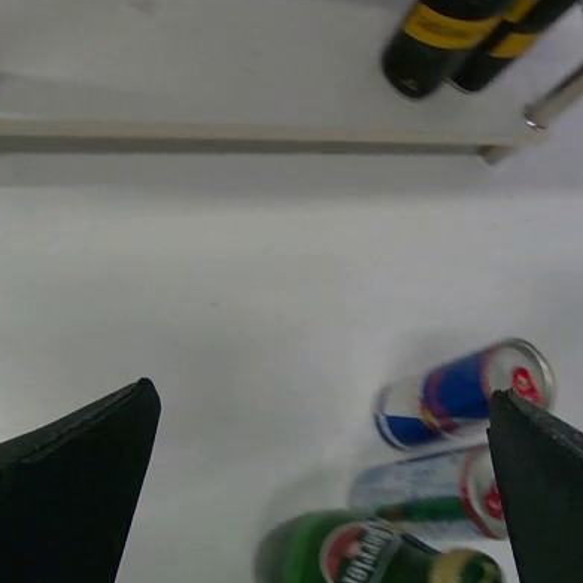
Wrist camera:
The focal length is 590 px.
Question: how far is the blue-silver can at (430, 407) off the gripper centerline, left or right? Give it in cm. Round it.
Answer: 6 right

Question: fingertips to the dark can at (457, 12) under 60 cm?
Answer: yes

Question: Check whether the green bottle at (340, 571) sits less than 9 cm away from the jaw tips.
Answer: no

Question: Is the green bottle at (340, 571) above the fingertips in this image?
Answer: no

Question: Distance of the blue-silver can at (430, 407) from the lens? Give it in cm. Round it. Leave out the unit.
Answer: 38

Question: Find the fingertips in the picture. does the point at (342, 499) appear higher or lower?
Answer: lower

